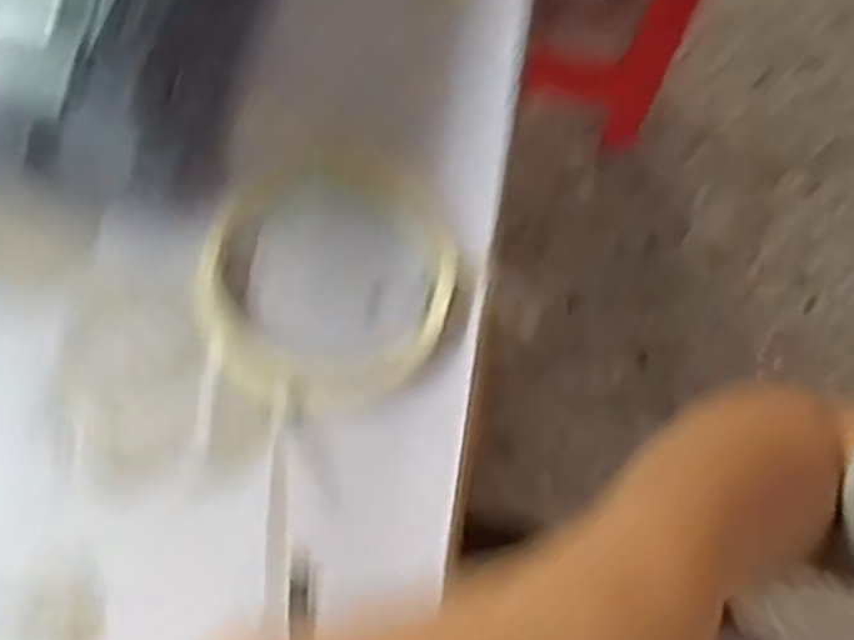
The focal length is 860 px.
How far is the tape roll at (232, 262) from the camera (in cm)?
32.5
